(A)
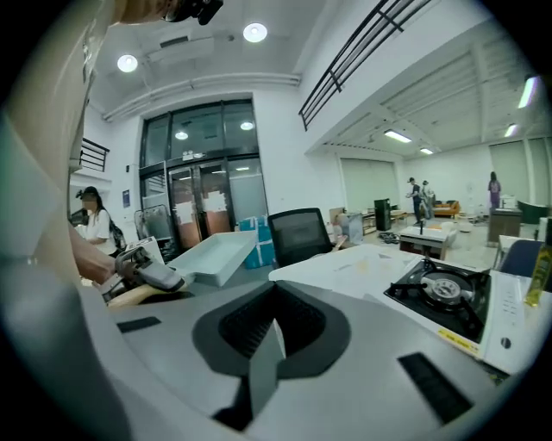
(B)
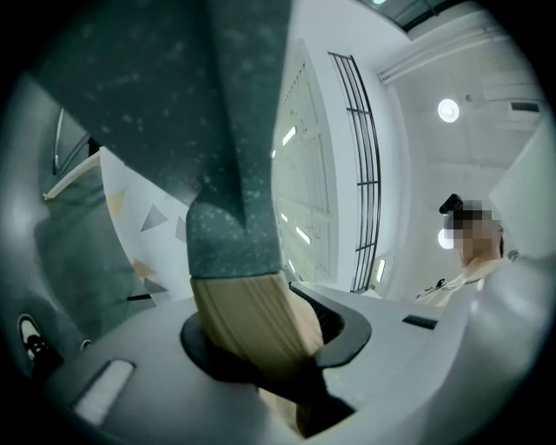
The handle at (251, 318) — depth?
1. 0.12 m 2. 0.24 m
1
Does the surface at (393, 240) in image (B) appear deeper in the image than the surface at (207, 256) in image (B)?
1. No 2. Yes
2
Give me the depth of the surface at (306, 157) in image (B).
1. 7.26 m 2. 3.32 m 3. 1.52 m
2
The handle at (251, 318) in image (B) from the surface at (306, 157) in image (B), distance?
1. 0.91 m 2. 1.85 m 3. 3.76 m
3
